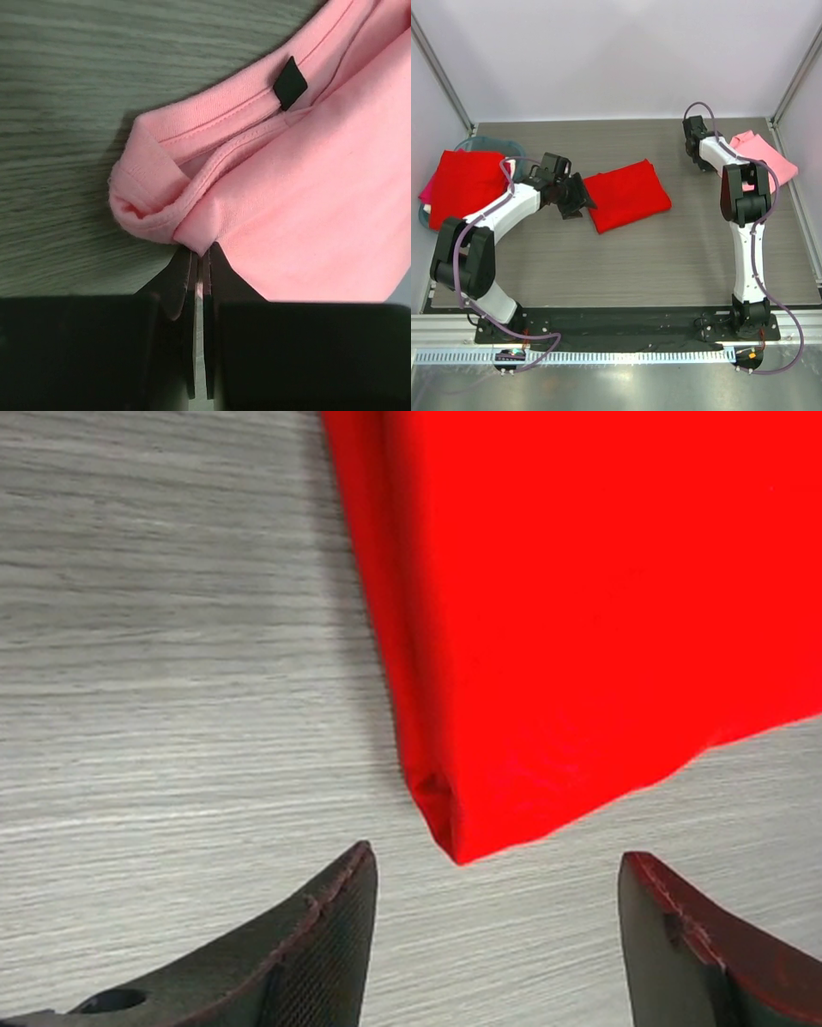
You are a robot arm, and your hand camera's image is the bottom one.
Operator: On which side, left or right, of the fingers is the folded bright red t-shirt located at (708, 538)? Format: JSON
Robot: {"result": "right"}
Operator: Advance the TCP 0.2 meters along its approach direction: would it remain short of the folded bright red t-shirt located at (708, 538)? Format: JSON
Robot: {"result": false}
